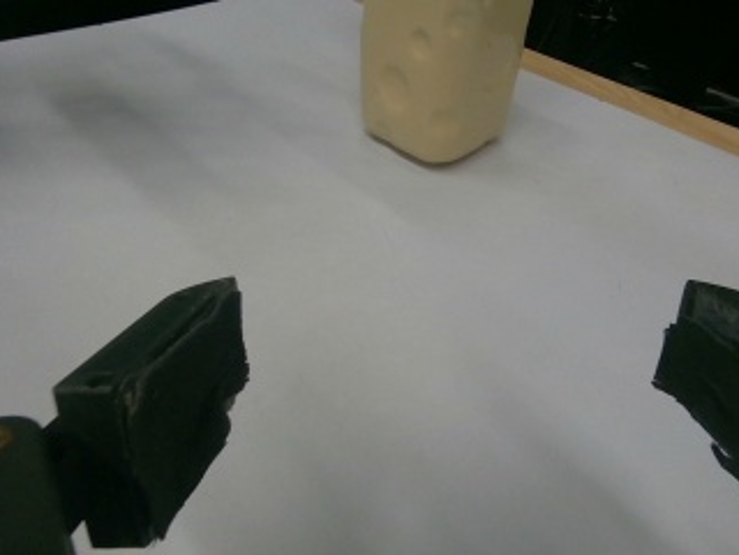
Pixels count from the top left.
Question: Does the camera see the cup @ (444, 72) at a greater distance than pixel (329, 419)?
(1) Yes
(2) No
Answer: 1

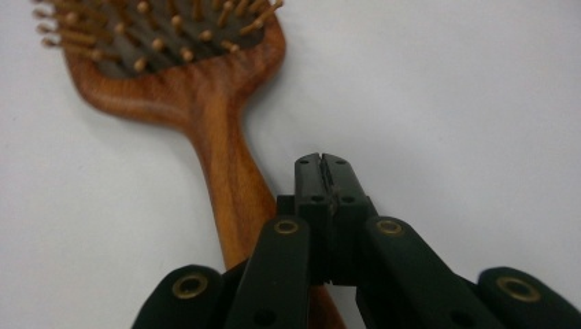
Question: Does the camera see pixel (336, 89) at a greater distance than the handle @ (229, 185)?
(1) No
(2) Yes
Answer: 2

